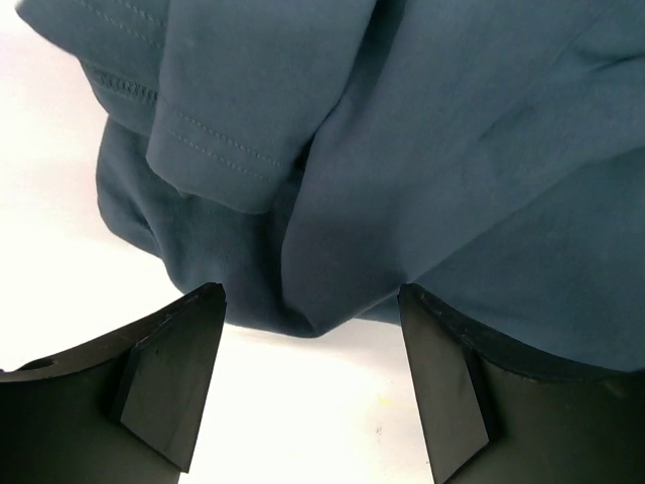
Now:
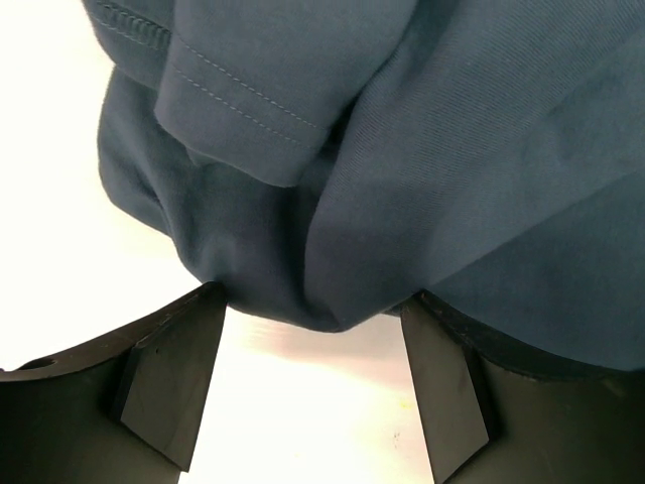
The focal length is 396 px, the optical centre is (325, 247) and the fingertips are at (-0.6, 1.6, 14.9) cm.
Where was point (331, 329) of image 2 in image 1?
[307, 335]
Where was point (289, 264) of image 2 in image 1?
[268, 278]
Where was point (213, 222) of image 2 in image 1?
[198, 244]
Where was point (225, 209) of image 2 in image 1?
[209, 232]
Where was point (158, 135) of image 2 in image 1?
[148, 171]
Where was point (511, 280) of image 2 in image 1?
[465, 284]
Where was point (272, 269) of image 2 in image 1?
[253, 284]
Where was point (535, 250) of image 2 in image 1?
[485, 255]
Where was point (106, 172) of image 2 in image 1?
[103, 204]
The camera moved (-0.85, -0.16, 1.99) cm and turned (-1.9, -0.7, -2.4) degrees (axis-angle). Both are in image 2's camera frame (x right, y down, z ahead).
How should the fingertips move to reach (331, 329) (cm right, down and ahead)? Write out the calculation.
In image 1: (307, 335)
Lens distortion: small
With the camera's turn undone = (307, 335) rotated by (1.9, 0.7, 2.4) degrees = (309, 321)
Parallax in x = 309 − 331 = -22 px
Pixels from centre = 309 − 325 = -16 px
Depth = (focal length × move right − pixels from centre × move ahead) ÷ parallax = (396 × (-0.85) − (-16) × 1.99) ÷ (-22) = (-336.6 − (-31.84)) ÷ (-22) = -304.76 ÷ (-22) = 13.9 cm
Right of the camera = (x − centre x) × depth ÷ focal length = (331 − 325) × 13.9 ÷ 396 = 0.2 cm
Down from the camera = (y − centre y) × depth ÷ focal length = (329 − 247) × 13.9 ÷ 396 = 2.9 cm
Offset = (right, down, depth) − fingertips = (0.2, 2.9, 13.9) − (-0.6, 1.6, 14.9) = (0.8, 1.3, -1.0) cm
Would the fingertips close on that exact spot? yes
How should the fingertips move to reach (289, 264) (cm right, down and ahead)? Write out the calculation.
In image 1: (268, 278)
Lens distortion: small
With the camera's turn undone = (268, 278) rotated by (1.9, 0.7, 2.4) degrees = (272, 262)
Parallax in x = 272 − 289 = -17 px
Pixels from centre = 272 − 325 = -53 px
Depth = (focal length × move right − pixels from centre × move ahead) ÷ parallax = (396 × (-0.85) − (-53) × 1.99) ÷ (-17) = (-336.6 − (-105.47)) ÷ (-17) = -231.13 ÷ (-17) = 13.6 cm
Right of the camera = (x − centre x) × depth ÷ focal length = (289 − 325) × 13.6 ÷ 396 = -1.2 cm
Down from the camera = (y − centre y) × depth ÷ focal length = (264 − 247) × 13.6 ÷ 396 = 0.6 cm
Offset = (right, down, depth) − fingertips = (-1.2, 0.6, 13.6) − (-0.6, 1.6, 14.9) = (-0.6, -1.0, -1.3) cm
Would the fingertips close on that exact spot? maybe
